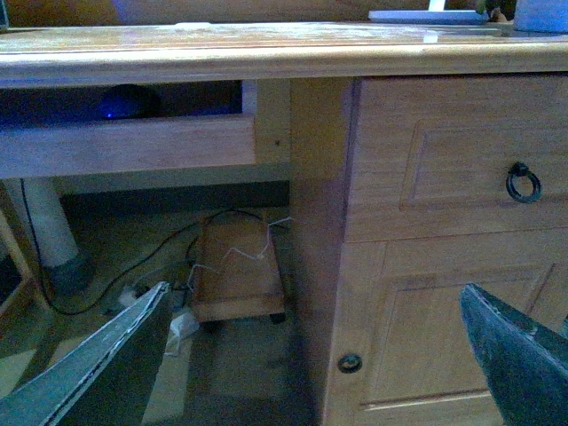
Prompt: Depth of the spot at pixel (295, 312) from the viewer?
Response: 103.5 cm

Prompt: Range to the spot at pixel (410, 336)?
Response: 55.2 cm

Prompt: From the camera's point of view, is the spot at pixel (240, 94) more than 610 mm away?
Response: No

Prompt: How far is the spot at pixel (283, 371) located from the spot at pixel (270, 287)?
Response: 23.5 cm

